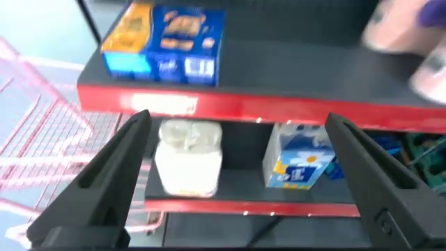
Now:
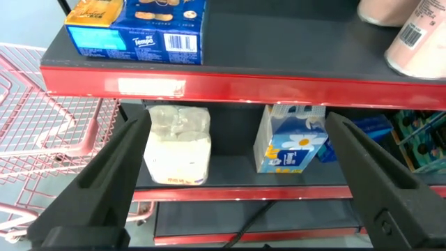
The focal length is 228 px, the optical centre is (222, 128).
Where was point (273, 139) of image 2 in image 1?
[282, 155]
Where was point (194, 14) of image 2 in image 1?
[212, 41]
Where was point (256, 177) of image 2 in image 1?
[265, 192]
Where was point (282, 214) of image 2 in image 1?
[290, 231]
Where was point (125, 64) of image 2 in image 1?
[149, 84]
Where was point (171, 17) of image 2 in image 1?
[192, 43]
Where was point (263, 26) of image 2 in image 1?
[273, 51]
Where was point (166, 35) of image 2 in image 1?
[187, 59]
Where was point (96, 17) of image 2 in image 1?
[127, 45]
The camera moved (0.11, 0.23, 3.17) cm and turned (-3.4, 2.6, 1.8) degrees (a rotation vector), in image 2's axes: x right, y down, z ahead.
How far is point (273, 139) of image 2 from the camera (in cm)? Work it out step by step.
Same point in image 1: (282, 155)
Lens distortion: small
Corrected for the turn = (282, 155) rotated by (3.4, -2.6, -1.8) degrees = (271, 139)
Disparity in x = 271 − 273 = -2 px, too small to triangulate
Estimated depth ≈ 56.3 cm
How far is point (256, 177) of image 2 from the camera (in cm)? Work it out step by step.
Same point in image 1: (265, 192)
Lens distortion: small
Corrected for the turn = (265, 192) rotated by (3.4, -2.6, -1.8) degrees = (256, 176)
Disparity in y = 176 − 177 = -1 px, too small to triangulate
Estimated depth ≈ 69.9 cm
